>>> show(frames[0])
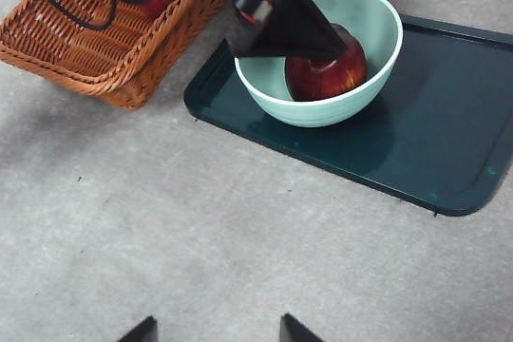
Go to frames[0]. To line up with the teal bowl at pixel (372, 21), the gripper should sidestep right.
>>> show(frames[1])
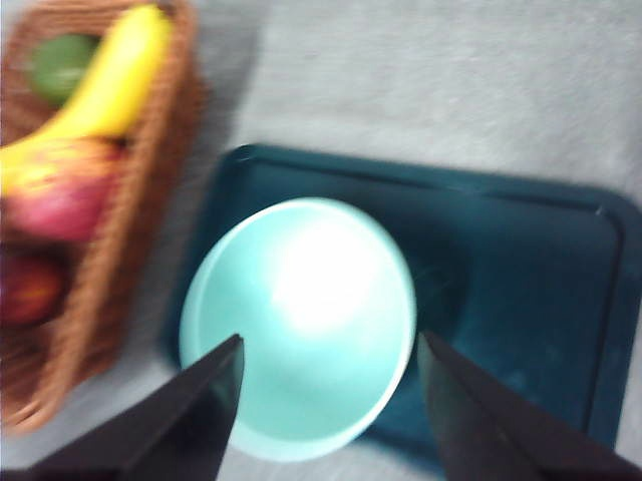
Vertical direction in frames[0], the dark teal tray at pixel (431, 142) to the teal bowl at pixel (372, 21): up.
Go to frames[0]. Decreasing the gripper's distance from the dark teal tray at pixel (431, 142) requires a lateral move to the right.
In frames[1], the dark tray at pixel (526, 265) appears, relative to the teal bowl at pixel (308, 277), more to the right.
